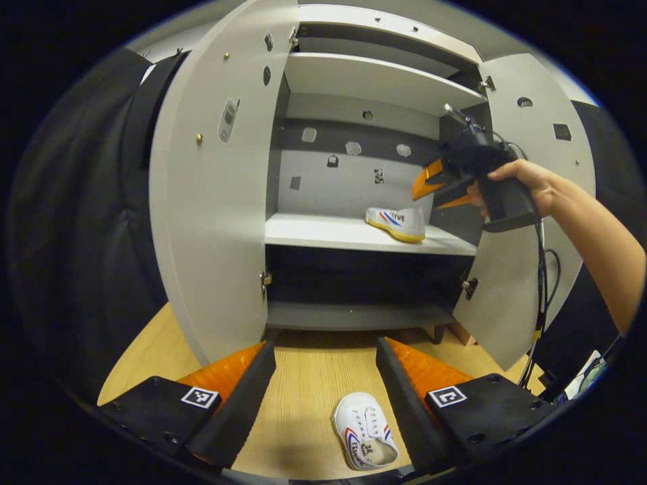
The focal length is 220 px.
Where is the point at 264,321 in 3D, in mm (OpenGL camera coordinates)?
(-117, -178, -390)

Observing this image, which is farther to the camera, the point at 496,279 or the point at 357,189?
the point at 357,189

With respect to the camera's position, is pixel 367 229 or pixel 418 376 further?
pixel 367 229

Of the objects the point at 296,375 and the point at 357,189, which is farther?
the point at 357,189

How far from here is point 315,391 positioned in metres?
0.34

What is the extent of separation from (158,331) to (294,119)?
0.76 metres

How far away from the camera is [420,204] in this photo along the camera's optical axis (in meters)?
0.61

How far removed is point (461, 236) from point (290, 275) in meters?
0.49

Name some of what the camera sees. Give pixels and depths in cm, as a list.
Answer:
- cabinet (358, 236): 40.4 cm
- wooden floor (304, 397): 31.6 cm

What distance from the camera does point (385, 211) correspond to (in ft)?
1.44

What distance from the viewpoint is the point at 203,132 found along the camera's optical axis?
117 millimetres

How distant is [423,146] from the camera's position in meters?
0.53

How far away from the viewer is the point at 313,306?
470mm

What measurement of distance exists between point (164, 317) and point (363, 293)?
0.59 meters

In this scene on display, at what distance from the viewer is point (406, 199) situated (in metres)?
0.61

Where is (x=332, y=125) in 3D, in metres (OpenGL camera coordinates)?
(0.025, 0.360, -0.505)

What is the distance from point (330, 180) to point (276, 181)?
0.15 meters

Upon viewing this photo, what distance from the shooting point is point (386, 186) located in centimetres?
58.8
